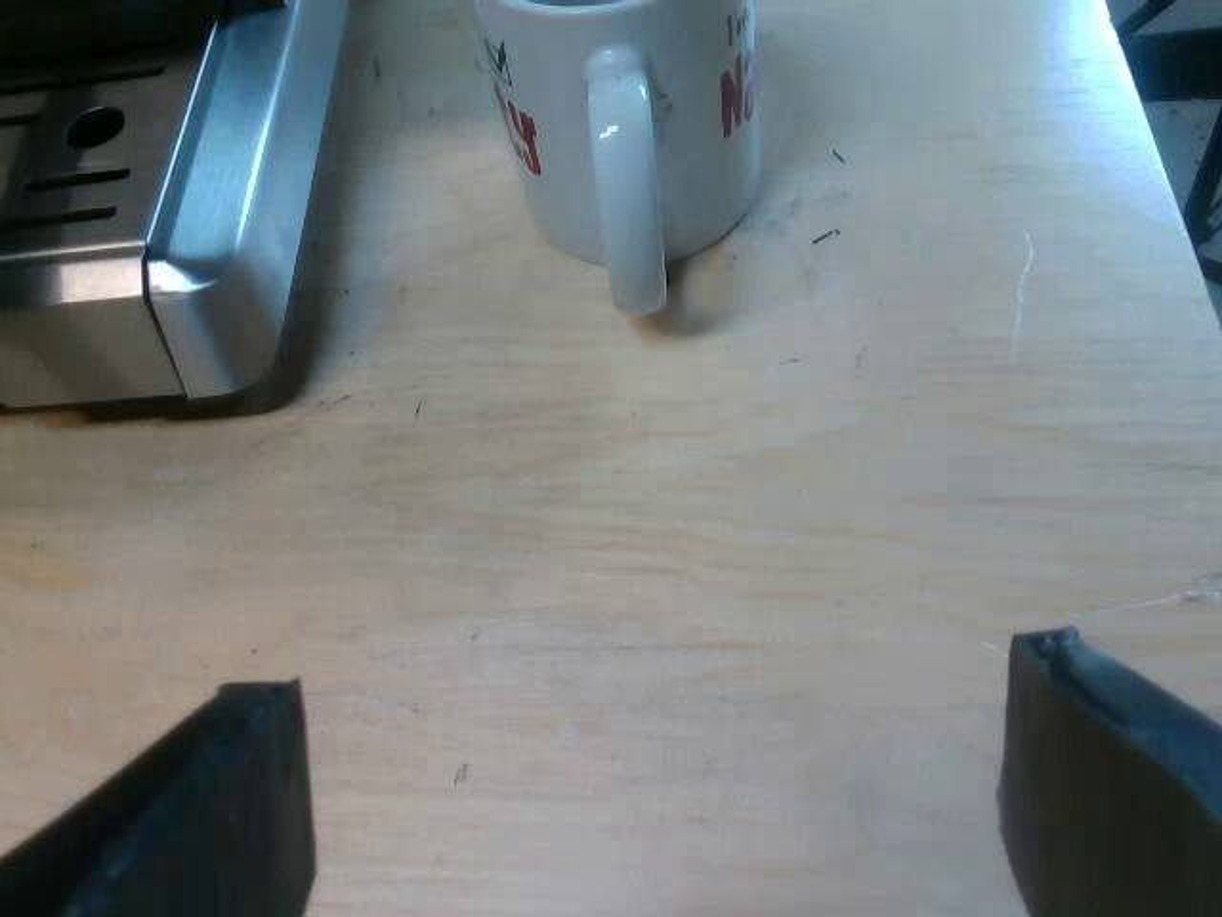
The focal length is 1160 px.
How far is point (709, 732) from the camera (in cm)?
28.9
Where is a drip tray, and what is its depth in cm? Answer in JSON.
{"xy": [159, 148], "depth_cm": 35.3}
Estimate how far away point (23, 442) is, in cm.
37.0
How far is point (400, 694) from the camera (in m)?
0.305
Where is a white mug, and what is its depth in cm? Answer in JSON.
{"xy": [625, 96], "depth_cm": 30.2}
